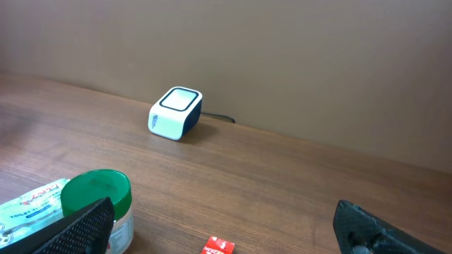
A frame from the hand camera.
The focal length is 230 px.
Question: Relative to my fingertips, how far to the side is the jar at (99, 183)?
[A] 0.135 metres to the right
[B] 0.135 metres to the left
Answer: B

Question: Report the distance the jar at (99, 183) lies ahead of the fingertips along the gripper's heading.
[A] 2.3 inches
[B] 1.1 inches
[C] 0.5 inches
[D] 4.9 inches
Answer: D

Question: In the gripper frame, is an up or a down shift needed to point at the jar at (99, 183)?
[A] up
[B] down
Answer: B

